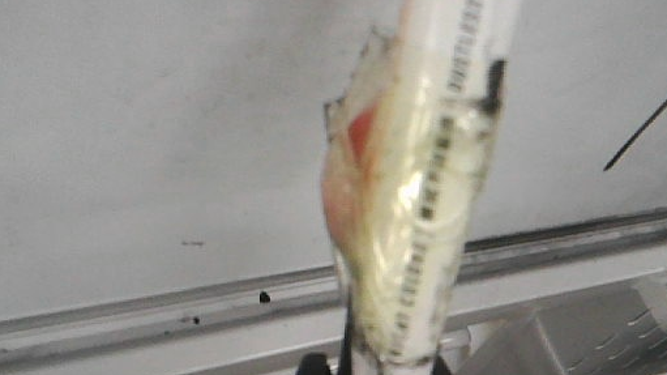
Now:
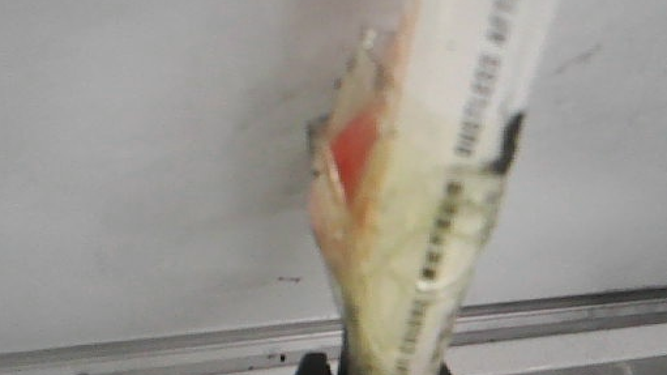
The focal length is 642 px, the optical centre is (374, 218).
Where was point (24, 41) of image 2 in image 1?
out of view
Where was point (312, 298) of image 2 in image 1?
[217, 259]
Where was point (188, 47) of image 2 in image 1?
[70, 25]
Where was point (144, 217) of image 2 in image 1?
[47, 186]
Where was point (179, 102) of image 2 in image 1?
[68, 75]
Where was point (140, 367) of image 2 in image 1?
[58, 339]
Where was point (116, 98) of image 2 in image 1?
[10, 74]
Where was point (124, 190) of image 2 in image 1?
[26, 159]
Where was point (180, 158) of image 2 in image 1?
[75, 127]
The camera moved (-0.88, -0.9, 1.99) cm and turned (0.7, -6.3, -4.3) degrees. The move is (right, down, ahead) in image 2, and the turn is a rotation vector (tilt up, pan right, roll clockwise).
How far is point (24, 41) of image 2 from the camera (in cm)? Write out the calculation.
Same point in image 1: out of view, so can't triangulate
Depth: about 7.8 cm
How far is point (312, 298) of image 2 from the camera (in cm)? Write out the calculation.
Same point in image 1: (217, 259)
Lens distortion: small
Without the rotation = (217, 259) rotated by (-0.7, 6.3, 4.3) degrees = (287, 257)
Disparity in y = 257 - 298 = -41 px
Pixels from centre = 257 - 218 = 39 px
Depth = (focal length * move down - pixels from centre * move ahead) / disparity = (642 * (-0.9) - 39 * 1.99) / (-41) = (-577.8 - 77.61) / (-41) = -655.41 / (-41) = 16.0 cm
